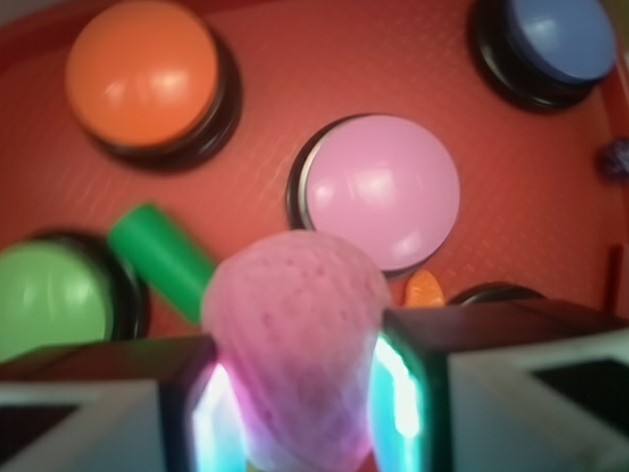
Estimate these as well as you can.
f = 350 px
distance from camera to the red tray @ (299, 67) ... 18.7 cm
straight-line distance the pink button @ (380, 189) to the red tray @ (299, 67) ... 8.7 cm
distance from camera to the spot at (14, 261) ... 14.8 cm
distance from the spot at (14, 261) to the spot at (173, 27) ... 13.2 cm
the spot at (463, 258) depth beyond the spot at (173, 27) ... 4.7 cm
